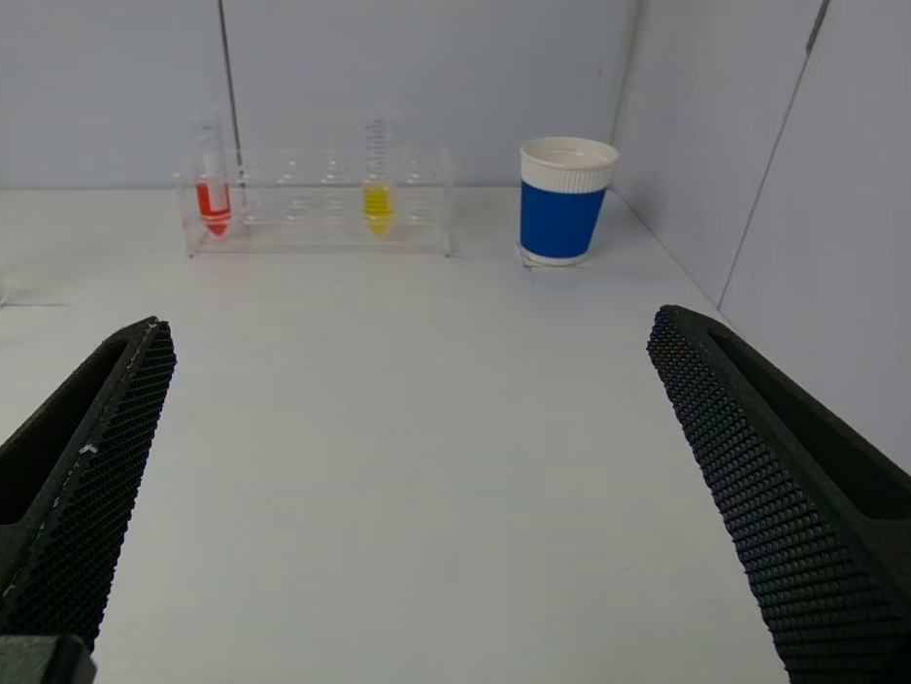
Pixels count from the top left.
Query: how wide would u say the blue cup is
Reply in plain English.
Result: 63 mm or so.
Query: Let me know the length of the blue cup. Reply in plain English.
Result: It comes to about 110 mm.
